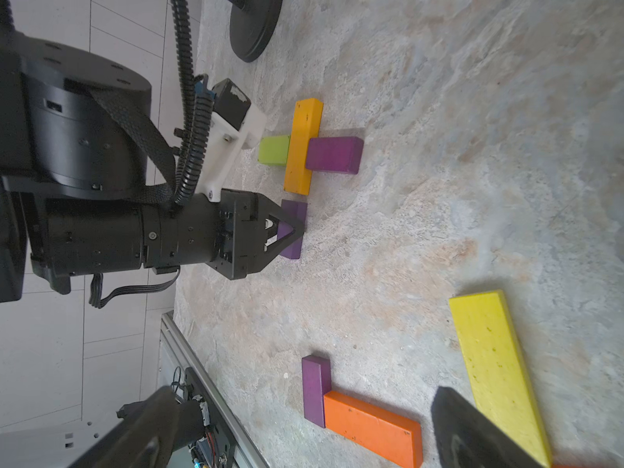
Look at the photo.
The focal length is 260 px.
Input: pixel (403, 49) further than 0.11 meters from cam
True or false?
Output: True
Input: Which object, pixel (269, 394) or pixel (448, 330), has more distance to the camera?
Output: Pixel (269, 394)
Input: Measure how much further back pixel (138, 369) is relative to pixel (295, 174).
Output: 0.390 meters
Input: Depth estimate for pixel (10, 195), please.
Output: 0.143 meters
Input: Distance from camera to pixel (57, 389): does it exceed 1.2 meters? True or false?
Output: False
